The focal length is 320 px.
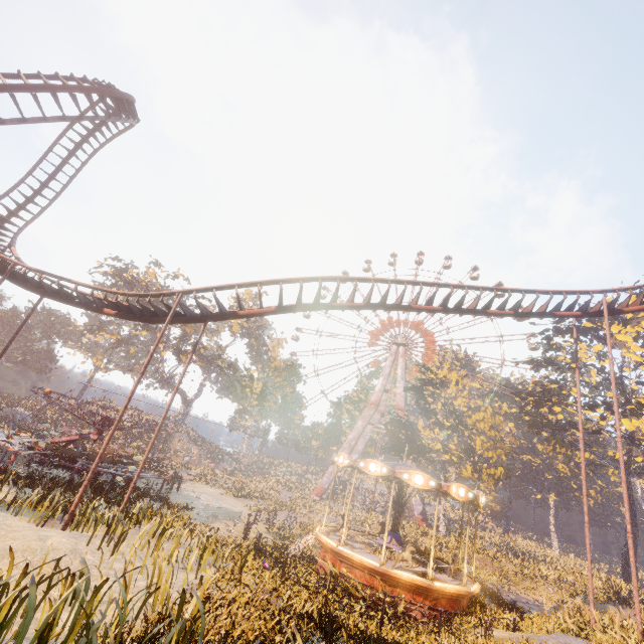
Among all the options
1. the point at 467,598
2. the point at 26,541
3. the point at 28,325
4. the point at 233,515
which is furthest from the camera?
the point at 28,325

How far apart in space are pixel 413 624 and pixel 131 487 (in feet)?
39.4

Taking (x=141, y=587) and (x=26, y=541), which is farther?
(x=26, y=541)

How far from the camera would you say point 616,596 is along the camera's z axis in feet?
75.2

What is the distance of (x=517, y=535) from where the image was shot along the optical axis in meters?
63.1

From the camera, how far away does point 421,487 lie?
45.5 ft

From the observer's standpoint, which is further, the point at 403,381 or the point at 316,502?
the point at 403,381

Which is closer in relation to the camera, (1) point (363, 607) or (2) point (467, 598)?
(1) point (363, 607)

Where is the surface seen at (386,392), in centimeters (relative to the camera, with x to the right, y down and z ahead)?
(1088, 1189, 5397)

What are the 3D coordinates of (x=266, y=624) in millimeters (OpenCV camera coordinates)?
(-1272, 6889, 7336)

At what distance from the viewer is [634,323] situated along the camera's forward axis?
34.0 metres

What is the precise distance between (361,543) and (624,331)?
36163mm

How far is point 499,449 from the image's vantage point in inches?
1248

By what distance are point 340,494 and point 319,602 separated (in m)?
39.3

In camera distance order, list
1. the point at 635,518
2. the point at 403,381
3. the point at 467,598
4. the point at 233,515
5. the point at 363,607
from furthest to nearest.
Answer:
the point at 403,381 > the point at 635,518 > the point at 233,515 > the point at 467,598 > the point at 363,607

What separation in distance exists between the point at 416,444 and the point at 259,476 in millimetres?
30353

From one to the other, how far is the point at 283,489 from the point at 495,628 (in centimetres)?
3465

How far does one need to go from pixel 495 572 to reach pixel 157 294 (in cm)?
3536

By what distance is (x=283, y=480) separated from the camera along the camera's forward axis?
47125 mm

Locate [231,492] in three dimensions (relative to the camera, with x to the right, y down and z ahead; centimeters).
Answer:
(-833, 1577, 2978)

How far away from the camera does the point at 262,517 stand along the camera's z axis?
75.2ft

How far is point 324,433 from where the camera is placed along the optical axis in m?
62.3

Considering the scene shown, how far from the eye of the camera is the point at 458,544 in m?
31.8
